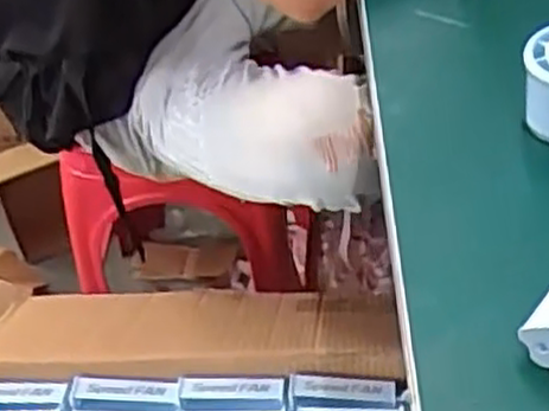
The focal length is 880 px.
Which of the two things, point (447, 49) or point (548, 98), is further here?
point (447, 49)

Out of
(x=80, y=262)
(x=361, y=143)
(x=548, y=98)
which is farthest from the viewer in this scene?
(x=80, y=262)

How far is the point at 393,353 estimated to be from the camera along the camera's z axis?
2.796ft

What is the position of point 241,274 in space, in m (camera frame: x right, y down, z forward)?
(-0.054, 0.116, 1.489)

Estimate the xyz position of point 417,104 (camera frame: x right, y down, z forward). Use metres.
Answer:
(0.105, -0.074, 0.638)

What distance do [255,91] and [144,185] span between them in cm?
32.3

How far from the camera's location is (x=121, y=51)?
35.84 inches

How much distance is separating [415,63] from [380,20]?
7.3 centimetres

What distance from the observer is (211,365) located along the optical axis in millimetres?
882

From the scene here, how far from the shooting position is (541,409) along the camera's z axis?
43.4 centimetres

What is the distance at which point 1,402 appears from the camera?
2.906ft

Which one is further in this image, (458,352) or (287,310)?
(287,310)

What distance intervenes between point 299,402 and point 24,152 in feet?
2.323

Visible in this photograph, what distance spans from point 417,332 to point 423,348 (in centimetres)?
1.0

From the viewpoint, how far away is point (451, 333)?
0.469 m

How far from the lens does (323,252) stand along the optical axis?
56.45 inches

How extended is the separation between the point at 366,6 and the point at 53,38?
33.9 centimetres

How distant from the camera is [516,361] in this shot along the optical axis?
451 millimetres

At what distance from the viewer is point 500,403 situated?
437mm

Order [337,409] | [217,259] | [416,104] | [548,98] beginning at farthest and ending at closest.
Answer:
[217,259], [337,409], [416,104], [548,98]

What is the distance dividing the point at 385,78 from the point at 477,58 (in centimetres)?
7.8

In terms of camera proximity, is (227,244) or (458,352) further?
(227,244)

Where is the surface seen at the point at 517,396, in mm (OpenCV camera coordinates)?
(124, 97, 440)
